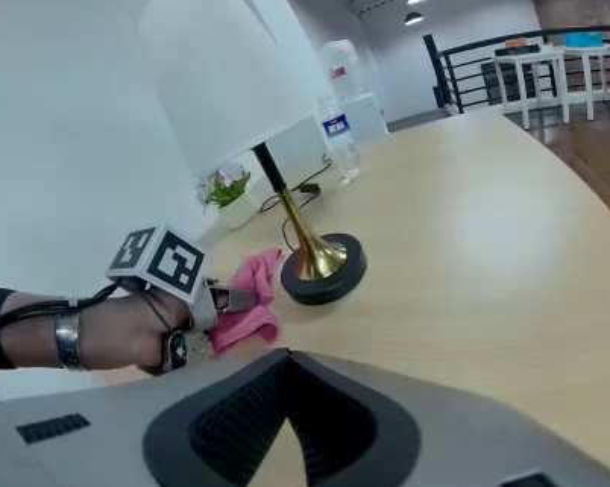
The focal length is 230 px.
how far away is the spot at (225, 56) from the camera in this shot
I need it in mm. Number only. Answer: 148
distance from camera to the spot at (322, 109) in mm? Number only. Answer: 520
What's nearer the camera in this picture, the spot at (242, 47) or the spot at (366, 273)? Answer: spot at (242, 47)
The spot at (82, 276) or the spot at (164, 99): which one is nearer the camera? Answer: spot at (164, 99)
the depth at the spot at (82, 223) in mm? Number only. Answer: 481
